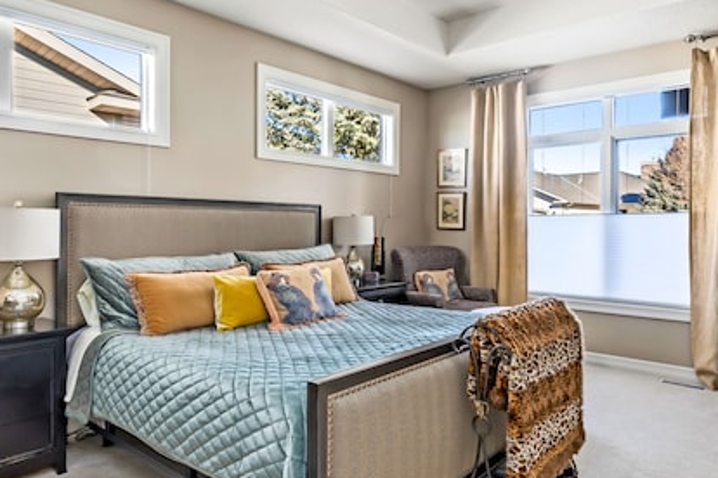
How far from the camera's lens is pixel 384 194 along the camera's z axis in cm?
532

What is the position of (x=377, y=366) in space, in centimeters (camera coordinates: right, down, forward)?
(7, 44, 191)

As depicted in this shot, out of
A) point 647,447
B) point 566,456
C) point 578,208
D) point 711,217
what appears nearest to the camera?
point 566,456

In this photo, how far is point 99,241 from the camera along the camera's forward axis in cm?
330

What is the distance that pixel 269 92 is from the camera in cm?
431

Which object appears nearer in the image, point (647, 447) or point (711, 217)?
point (647, 447)

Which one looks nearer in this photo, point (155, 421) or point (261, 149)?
point (155, 421)

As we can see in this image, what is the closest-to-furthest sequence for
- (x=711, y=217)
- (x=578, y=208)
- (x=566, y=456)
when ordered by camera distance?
(x=566, y=456) < (x=711, y=217) < (x=578, y=208)

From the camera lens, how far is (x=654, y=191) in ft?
14.1

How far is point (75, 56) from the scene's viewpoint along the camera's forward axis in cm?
336

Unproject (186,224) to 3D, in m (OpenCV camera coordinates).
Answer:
(-1.14, -0.11, 3.70)

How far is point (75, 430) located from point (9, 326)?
79 cm

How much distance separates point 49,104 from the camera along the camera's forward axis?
10.6 feet

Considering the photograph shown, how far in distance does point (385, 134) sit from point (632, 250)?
255cm

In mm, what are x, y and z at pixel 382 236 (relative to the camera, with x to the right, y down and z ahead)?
(246, -35, 5327)

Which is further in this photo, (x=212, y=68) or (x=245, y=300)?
(x=212, y=68)

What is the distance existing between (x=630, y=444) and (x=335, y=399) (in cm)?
213

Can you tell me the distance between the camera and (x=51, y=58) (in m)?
3.25

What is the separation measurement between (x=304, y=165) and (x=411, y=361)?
9.28 ft

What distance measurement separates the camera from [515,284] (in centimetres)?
494

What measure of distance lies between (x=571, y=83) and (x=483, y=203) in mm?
1367

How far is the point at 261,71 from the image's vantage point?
4.17 m

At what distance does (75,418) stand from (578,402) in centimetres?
249
